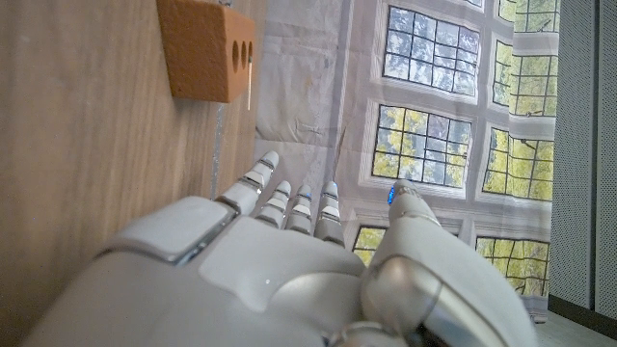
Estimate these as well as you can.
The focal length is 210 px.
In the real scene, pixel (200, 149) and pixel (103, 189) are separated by 108 mm, point to point.
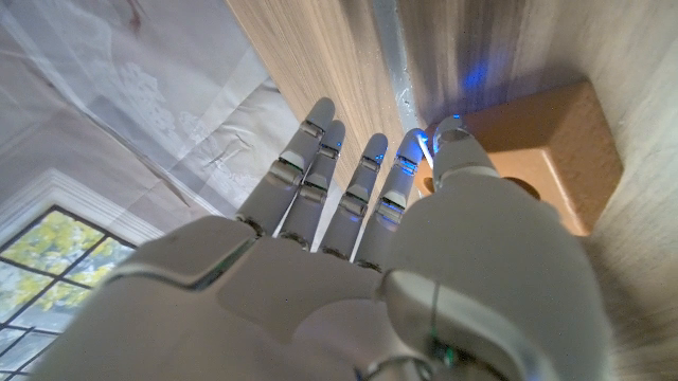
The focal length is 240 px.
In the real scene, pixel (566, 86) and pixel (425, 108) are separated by 84 mm, point to point.
